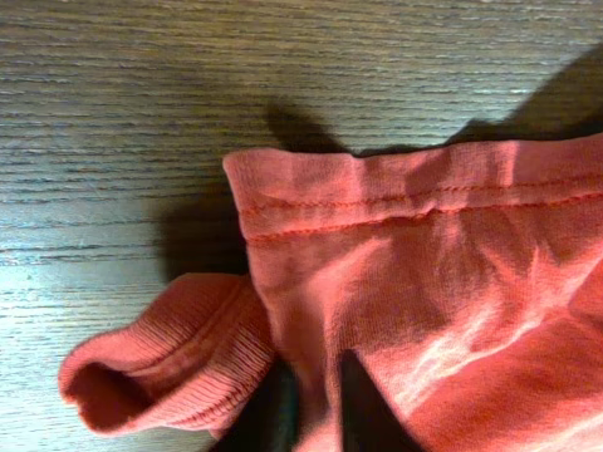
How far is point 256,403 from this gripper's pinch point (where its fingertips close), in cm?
2.9

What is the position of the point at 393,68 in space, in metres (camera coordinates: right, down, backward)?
(0.023, -0.038, -0.098)

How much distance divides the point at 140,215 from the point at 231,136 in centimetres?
3.4

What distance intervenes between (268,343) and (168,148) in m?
0.054

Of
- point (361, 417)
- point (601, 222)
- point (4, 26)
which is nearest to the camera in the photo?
point (361, 417)

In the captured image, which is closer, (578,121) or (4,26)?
(4,26)

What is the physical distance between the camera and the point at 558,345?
0.402 ft

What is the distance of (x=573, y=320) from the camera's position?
121mm

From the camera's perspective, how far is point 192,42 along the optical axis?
90 millimetres

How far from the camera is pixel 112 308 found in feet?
0.418

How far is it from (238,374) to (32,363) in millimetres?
81

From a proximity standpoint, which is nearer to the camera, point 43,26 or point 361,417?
point 361,417

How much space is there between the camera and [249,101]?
9.9cm

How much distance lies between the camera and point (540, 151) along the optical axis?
11.2 cm

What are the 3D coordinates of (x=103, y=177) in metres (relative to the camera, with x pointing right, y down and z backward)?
(-0.050, -0.012, -0.105)

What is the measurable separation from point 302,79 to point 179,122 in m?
0.031

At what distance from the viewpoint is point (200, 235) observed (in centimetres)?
11.7

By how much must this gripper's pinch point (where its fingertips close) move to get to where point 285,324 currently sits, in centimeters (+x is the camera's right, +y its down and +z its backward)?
(-0.7, -1.0, -0.3)

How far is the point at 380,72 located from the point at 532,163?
52 millimetres

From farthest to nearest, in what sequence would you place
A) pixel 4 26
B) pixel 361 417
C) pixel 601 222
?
pixel 601 222, pixel 4 26, pixel 361 417

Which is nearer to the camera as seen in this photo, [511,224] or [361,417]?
[361,417]

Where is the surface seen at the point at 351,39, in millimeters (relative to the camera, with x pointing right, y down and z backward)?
(12, -43, -94)

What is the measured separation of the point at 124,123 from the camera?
9.8 cm

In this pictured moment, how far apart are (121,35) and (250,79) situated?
0.028 m

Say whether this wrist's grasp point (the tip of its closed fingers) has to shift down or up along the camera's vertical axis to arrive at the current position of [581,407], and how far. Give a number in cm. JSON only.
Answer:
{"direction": "down", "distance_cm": 2.2}

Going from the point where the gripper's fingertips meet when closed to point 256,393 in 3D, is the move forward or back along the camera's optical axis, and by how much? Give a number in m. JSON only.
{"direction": "back", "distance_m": 0.023}

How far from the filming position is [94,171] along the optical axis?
104 mm
